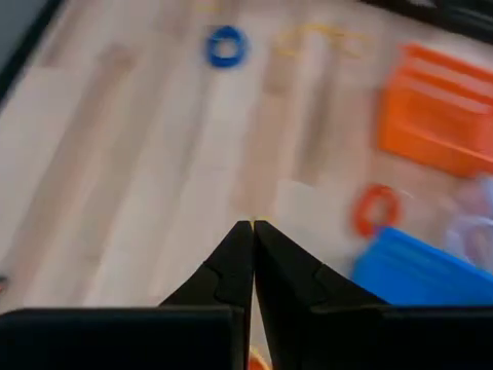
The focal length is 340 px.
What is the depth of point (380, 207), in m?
0.338
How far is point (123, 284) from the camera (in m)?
0.280
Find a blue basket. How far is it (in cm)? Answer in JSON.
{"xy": [406, 271], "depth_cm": 30.8}
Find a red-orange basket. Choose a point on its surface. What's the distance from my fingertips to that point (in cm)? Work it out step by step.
Where the fingertips would meet: pixel (260, 241), depth ≈ 10.9 cm
Red-orange basket: pixel (458, 121), depth ≈ 39.2 cm
Ahead = object depth - fingertip depth = 39.2 - 10.9 = 28.3 cm
Right of the fingertips ≈ 26.2 cm
Down from the fingertips ≈ -9.2 cm
Total distance = √(ahead² + right² + down²) = √(28.3² + 26.2² + (-9.2)²) = 39.6 cm
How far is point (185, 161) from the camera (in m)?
0.326
